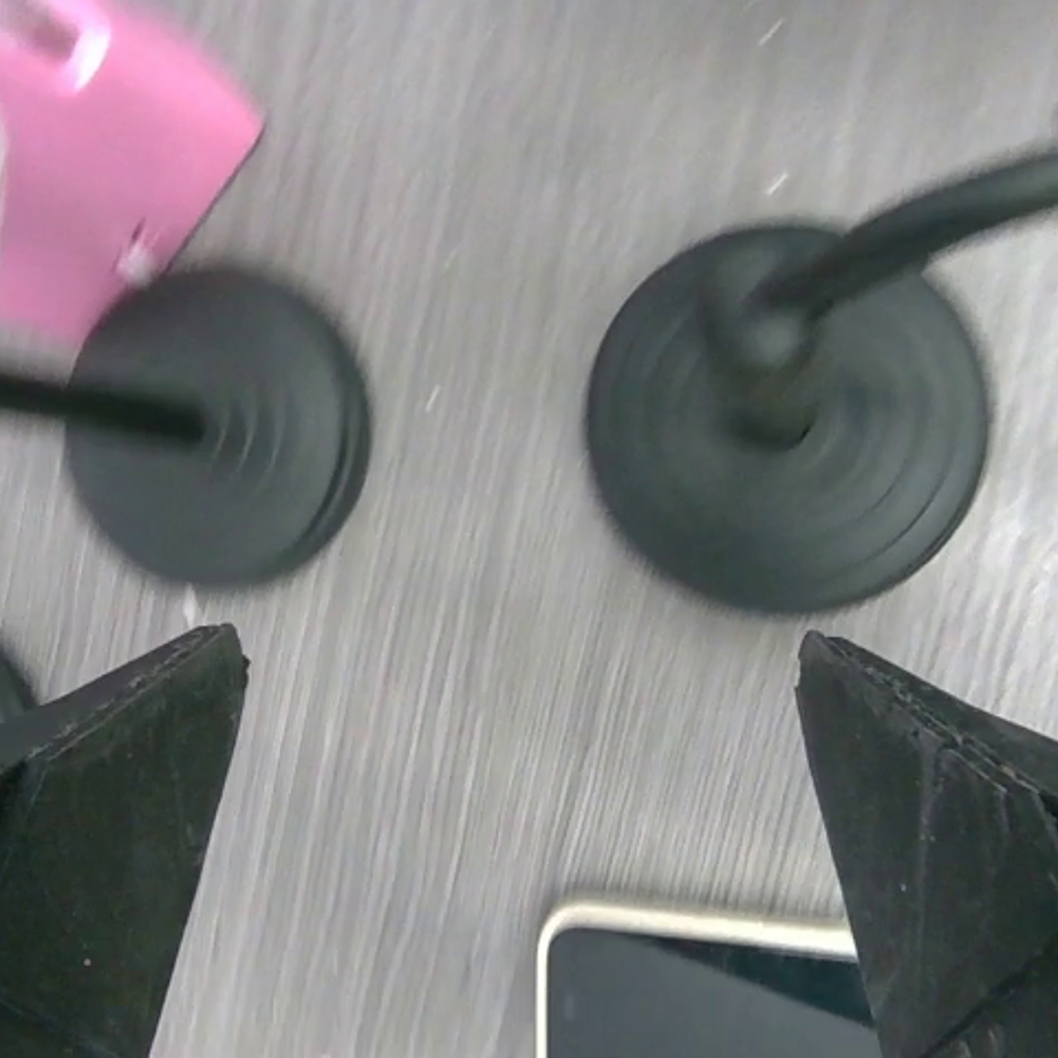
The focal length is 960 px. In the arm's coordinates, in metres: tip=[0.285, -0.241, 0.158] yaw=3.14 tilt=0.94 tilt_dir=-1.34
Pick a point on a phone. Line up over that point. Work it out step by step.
Phone: pixel (666, 981)
Where the gripper would land: (665, 608)
Error right in the picture ≈ 0.001 m
Error up in the picture ≈ -0.108 m
Picture right, in the arm's axes = (cos(yaw), sin(yaw)) = (cos(3.14), sin(3.14)) = (-1.000, 0.002)
Picture up, in the arm's axes = (-sin(yaw), cos(yaw)) = (-0.002, -1.000)
Move = error right × picture right + error up × picture up = 0.001 × (-1.000, 0.002) + (-0.108) × (-0.002, -1.000) = (-0.001, 0.108) m
Goal = tip + move = (0.285, -0.241) + (-0.001, 0.108) = (0.284, -0.133) m
Length of the move = √((-0.001)² + 0.108²) = 0.108 m
Lined up before the move (within 0.02 m)? 0.108 ≥ 0.02, so no
